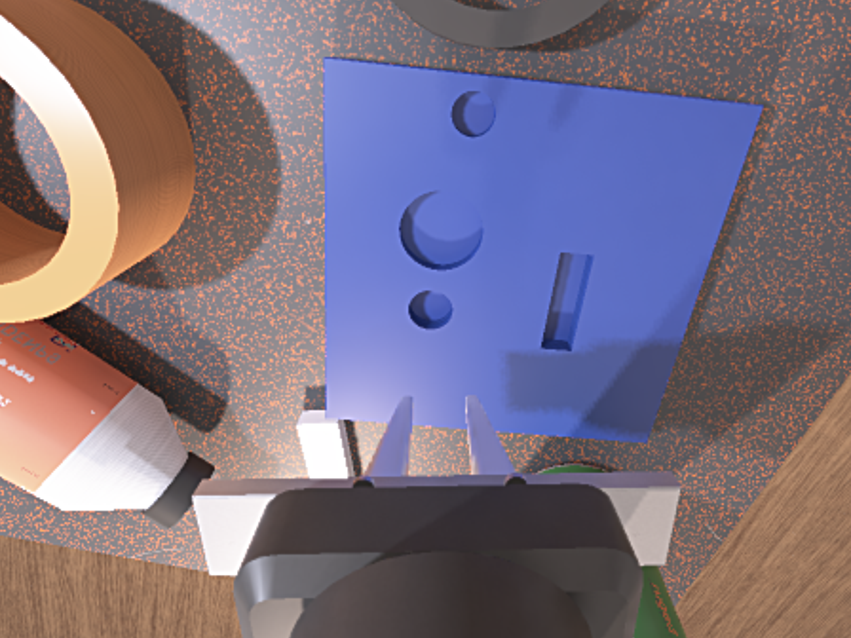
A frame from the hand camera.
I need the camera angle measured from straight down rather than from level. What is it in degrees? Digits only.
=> 29
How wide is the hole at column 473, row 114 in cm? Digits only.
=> 1.5
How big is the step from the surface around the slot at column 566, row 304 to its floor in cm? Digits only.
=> 0.9
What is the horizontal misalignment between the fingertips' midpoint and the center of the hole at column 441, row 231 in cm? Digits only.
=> 4.5
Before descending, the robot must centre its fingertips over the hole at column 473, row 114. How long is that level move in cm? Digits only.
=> 8.8
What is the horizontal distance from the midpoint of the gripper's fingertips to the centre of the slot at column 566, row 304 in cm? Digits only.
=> 5.3
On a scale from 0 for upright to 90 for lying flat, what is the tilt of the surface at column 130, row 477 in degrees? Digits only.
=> 44
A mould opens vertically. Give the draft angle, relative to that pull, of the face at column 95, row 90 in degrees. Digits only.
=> 0
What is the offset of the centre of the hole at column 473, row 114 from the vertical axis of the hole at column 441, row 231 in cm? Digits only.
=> 4.5
